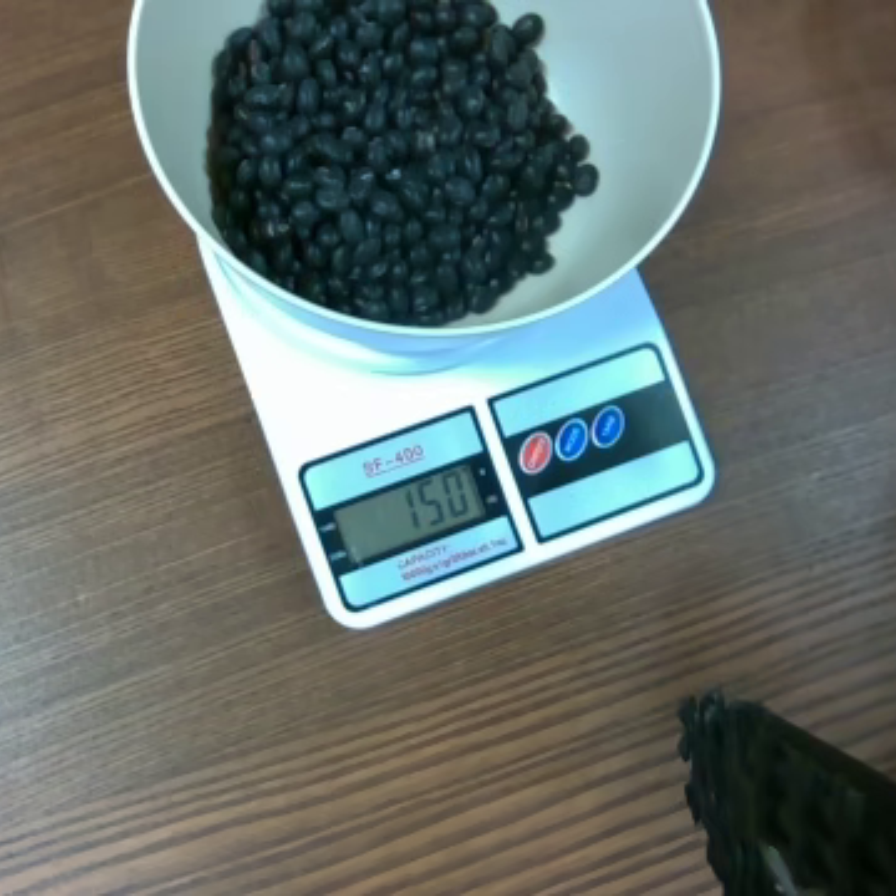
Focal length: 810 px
The red button near 538,446 is at a depth of 11.5 inches.
To be in line with the display near 384,523, the fingertips should slide 0.7 inches to the right.
The separation between the fingertips and the blue button near 611,421 measures 9.0 inches.
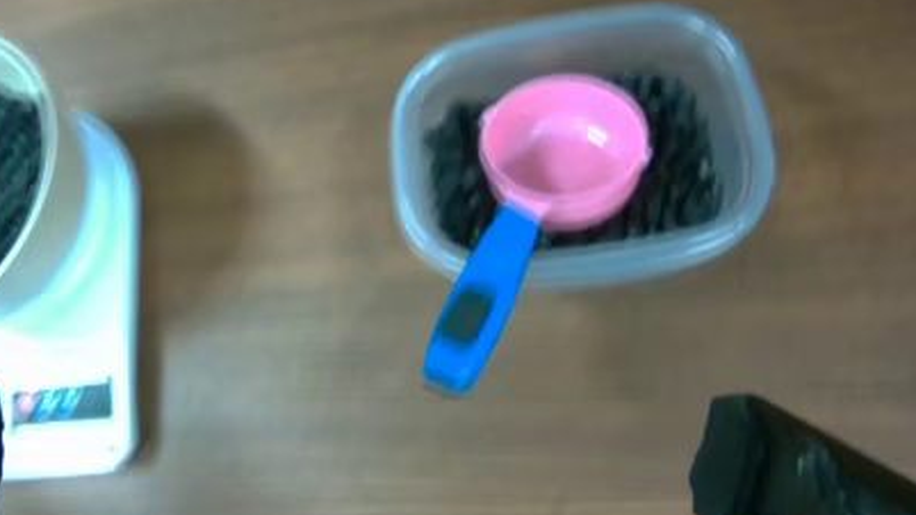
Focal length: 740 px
The handle near 488,285 is at a depth of 12.0 inches.
To be in line with the scoop near 563,131, the fingertips should slide 3.9 inches to the right.
The separation between the fingertips and the scale near 53,352 measures 14.7 inches.
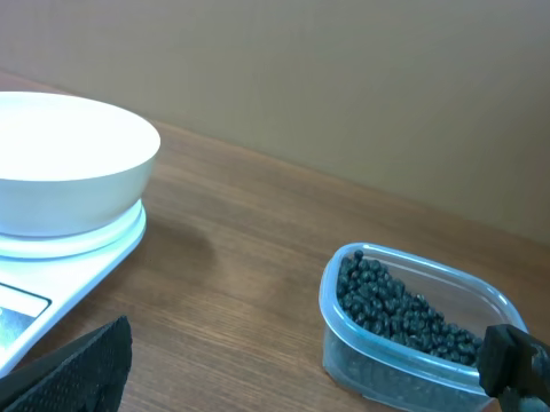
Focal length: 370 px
The white bowl near 53,152 is at a depth of 14.0 inches.
To be in line with the white bowl near 53,152, the fingertips should slide 10.0 inches to the left.
The separation between the fingertips and the scale near 22,278 measures 10.6 inches.
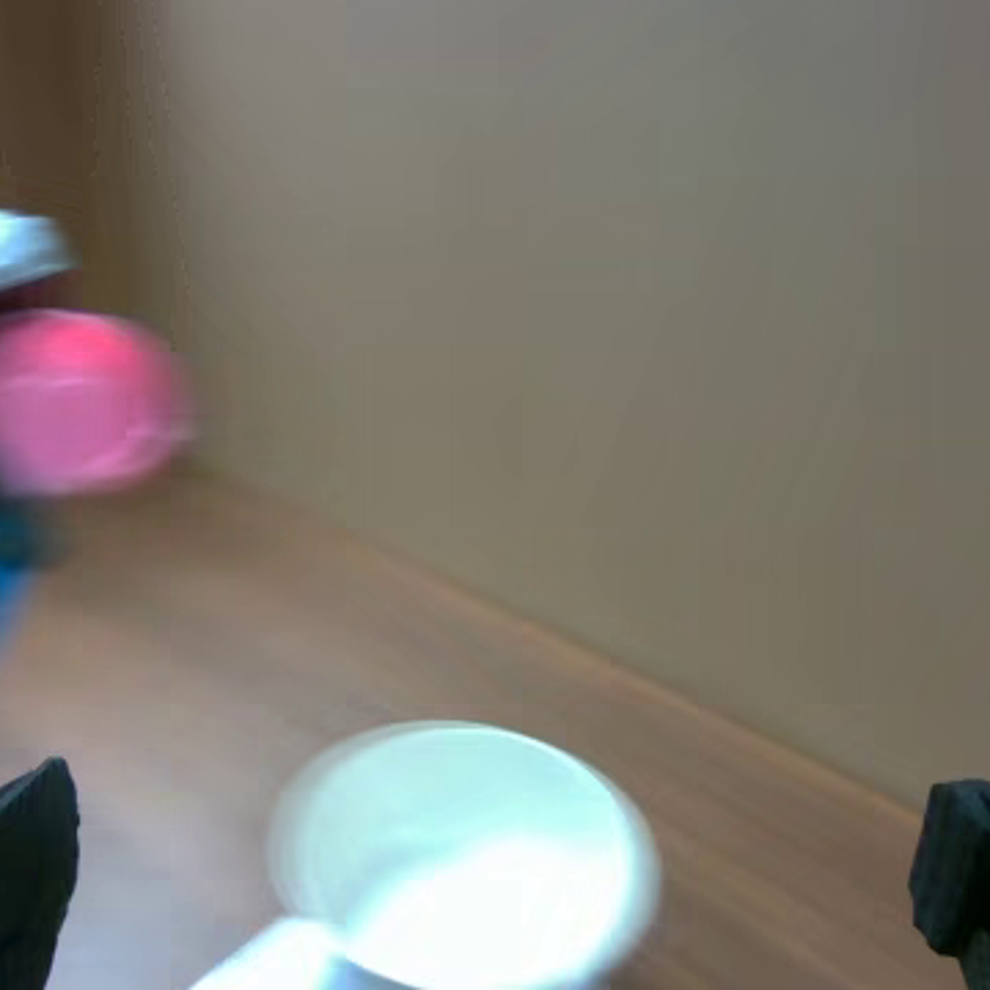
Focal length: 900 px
The pink scoop near 61,380 is at a depth of 13.5 inches.
To be in line with the pink scoop near 61,380, the fingertips should slide 6.9 inches to the left.
